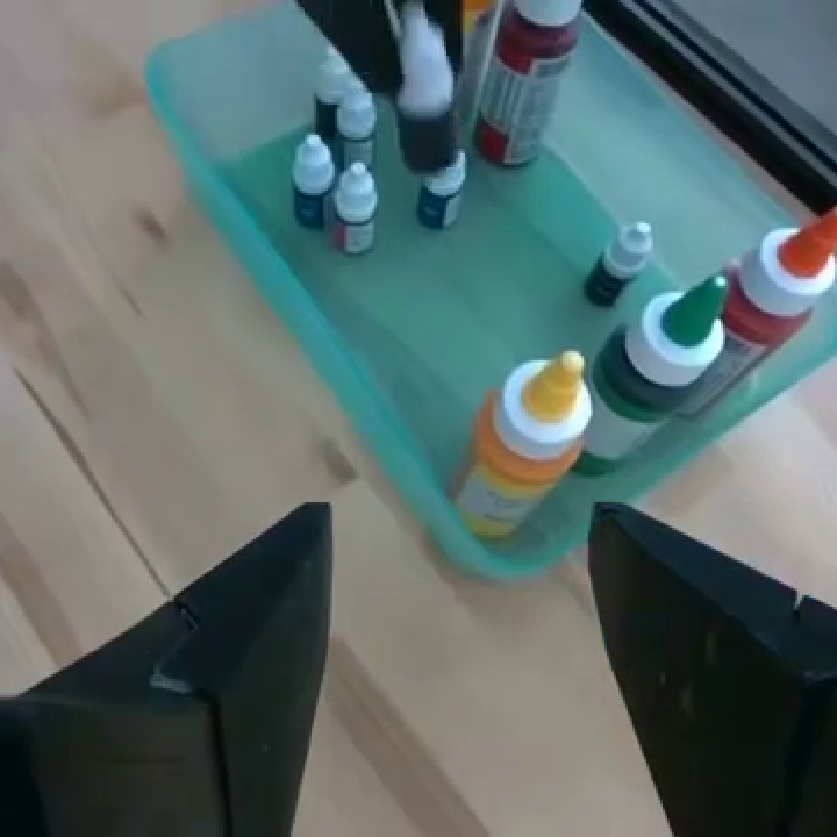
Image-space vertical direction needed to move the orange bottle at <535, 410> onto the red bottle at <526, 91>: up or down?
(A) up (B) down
(A)

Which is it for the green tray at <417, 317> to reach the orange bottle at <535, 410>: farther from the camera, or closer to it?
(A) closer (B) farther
(A)

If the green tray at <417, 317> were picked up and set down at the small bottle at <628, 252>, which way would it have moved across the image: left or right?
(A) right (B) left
(A)

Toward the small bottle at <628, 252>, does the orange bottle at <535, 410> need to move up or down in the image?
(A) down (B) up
(B)

